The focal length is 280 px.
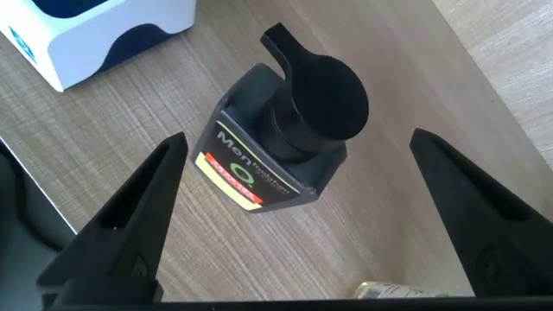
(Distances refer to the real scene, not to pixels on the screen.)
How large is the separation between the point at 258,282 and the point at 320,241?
0.195ft

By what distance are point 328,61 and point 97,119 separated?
0.527 ft

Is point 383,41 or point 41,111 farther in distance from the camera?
point 383,41

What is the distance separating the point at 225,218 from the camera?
203mm

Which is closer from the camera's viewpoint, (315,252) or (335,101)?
(335,101)

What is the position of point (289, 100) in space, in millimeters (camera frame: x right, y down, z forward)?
(5, -19, 98)

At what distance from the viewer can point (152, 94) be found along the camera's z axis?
7.96 inches

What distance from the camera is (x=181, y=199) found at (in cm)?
19.5

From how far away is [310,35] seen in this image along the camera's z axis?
0.27 meters

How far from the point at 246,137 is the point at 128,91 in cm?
12.1

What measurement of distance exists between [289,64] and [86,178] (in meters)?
0.15

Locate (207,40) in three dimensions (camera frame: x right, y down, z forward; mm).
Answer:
(-55, -93, 228)

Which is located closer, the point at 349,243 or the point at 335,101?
the point at 335,101

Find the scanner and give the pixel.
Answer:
(94,30)

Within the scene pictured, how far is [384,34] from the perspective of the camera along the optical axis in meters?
0.31

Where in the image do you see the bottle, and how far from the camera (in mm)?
(286, 138), 110 mm

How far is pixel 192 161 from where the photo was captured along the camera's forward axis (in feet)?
0.65

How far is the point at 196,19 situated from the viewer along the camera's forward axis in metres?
0.23

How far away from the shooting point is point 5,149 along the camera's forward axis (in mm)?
166
